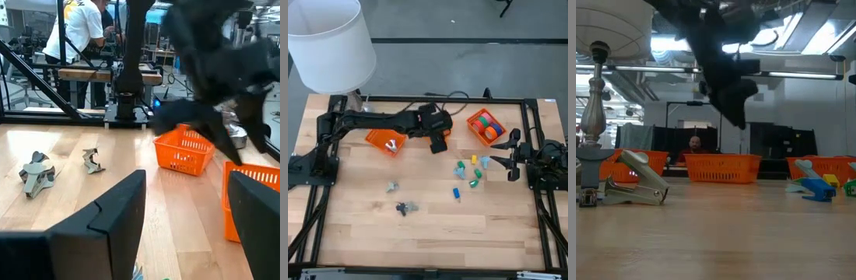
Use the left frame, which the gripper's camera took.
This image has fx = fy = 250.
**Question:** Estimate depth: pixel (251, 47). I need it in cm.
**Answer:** 25.3 cm.

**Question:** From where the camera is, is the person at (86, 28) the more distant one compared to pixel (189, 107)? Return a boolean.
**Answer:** True

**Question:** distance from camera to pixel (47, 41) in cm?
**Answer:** 225.6 cm.

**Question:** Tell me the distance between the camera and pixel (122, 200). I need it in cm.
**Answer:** 7.8 cm.

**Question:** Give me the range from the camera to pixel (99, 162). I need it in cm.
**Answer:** 53.6 cm.

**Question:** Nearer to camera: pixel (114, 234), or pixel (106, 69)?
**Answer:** Pixel (114, 234).

